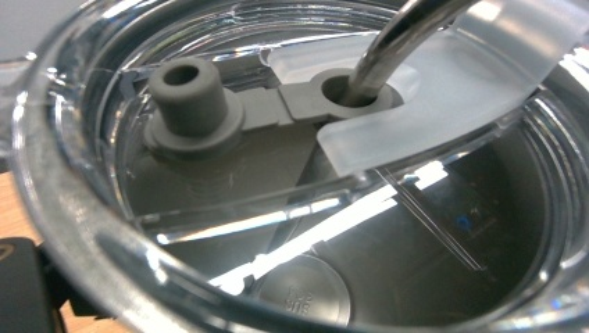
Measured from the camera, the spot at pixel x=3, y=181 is 362 millimeters away.
